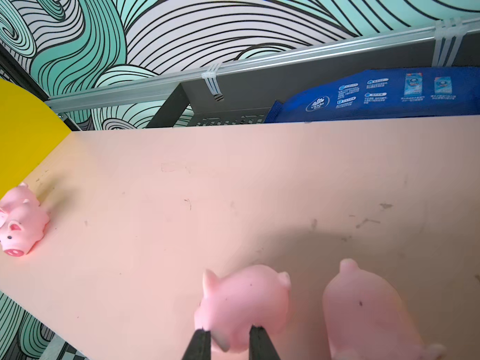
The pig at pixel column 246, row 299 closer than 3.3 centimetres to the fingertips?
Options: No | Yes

Yes

